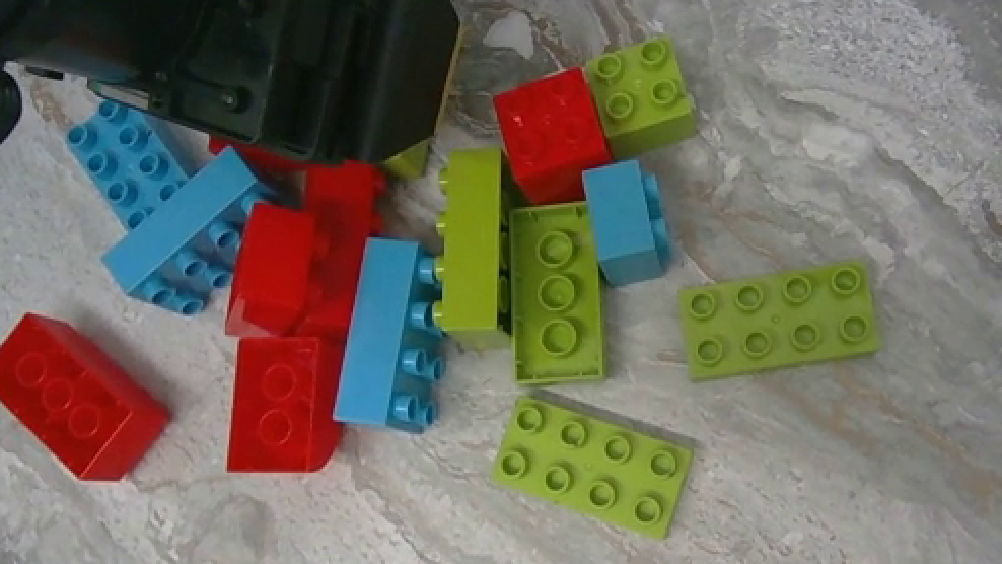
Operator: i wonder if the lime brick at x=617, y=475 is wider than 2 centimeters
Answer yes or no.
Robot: yes
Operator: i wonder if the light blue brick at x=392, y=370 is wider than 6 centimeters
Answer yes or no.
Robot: no
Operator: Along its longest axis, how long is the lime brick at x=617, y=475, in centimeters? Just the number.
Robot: 6.3
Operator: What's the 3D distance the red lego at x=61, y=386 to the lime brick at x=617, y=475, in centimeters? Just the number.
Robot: 21.0
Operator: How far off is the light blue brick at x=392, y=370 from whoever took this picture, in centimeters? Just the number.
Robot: 26.1
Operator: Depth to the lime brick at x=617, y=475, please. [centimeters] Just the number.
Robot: 26.6
